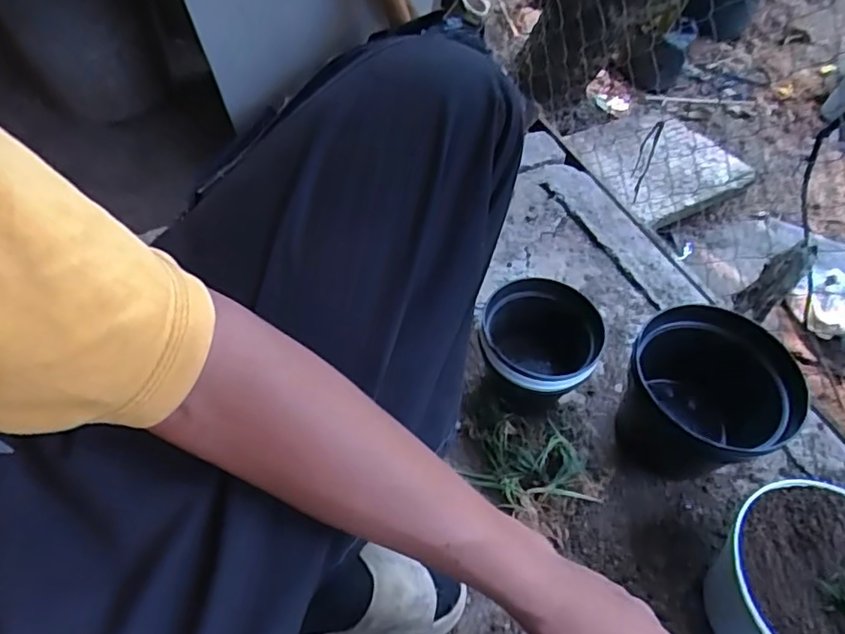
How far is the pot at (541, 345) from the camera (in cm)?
69.8
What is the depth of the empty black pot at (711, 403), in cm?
68.1
